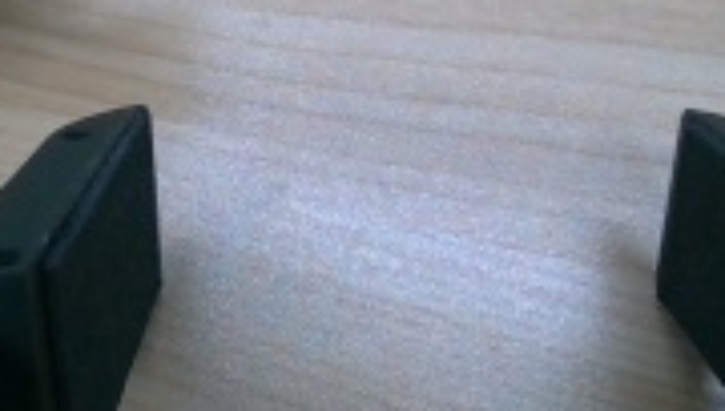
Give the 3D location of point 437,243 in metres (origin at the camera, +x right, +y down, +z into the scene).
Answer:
(0.009, 0.005, 0.110)

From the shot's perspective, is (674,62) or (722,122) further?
(674,62)

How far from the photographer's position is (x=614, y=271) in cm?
10.9

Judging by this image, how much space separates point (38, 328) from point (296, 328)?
0.147 ft

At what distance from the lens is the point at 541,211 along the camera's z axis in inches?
4.41

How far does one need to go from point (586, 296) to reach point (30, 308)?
68 millimetres

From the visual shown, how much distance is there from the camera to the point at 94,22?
0.401ft

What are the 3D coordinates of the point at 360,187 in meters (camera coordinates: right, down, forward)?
(0.000, -0.002, 0.113)

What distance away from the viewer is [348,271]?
0.108 metres

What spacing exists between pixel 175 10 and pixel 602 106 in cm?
6.1

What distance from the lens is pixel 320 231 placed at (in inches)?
4.34

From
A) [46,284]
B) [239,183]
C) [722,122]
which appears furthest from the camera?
[239,183]

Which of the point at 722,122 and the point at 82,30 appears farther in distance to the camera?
the point at 82,30

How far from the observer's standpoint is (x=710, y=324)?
85 mm

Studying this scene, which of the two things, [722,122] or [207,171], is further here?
[207,171]

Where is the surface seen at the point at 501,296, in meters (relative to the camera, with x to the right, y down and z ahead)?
(0.017, 0.011, 0.107)

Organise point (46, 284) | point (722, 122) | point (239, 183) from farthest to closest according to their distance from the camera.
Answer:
point (239, 183) > point (722, 122) > point (46, 284)

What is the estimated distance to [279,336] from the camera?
0.105m

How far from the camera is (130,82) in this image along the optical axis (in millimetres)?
118

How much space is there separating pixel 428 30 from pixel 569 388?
5.2 cm

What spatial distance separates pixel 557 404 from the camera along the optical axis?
4.03 inches

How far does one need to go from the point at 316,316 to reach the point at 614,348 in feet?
0.116

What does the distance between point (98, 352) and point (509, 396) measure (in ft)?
0.163
